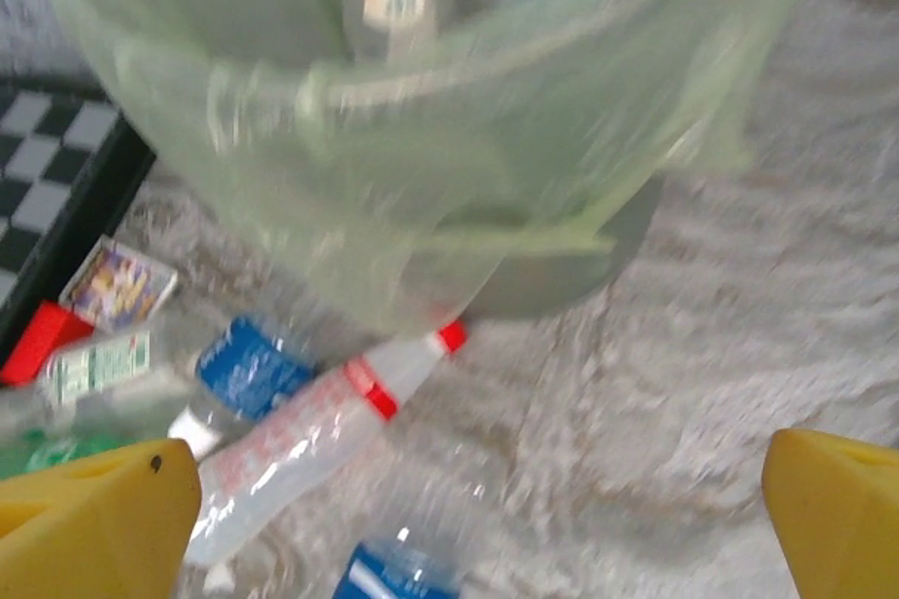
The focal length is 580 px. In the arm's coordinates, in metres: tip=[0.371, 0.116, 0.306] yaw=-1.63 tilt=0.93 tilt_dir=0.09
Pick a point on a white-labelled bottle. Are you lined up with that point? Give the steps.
White-labelled bottle: pixel (311, 437)
Going straight down, the gripper lands at: (577, 518)
Gap right in the picture ≈ -0.149 m
Gap up in the picture ≈ 0.044 m
Picture right, in the arm's axes = (cos(yaw), sin(yaw)) = (cos(-1.63), sin(-1.63)) = (-0.059, -0.998)
Picture up, in the arm's axes = (-sin(yaw), cos(yaw)) = (0.998, -0.059)
Move = gap right × picture right + gap up × picture up = -0.149 × (-0.059, -0.998) + 0.044 × (0.998, -0.059) = (0.053, 0.146) m
Target = tip + move = (0.371, 0.116) + (0.053, 0.146) = (0.424, 0.262) m
Length of the move = √(0.053² + 0.146²) = 0.155 m
Lined up (within 0.02 m)? 0.155 ≥ 0.02, so no
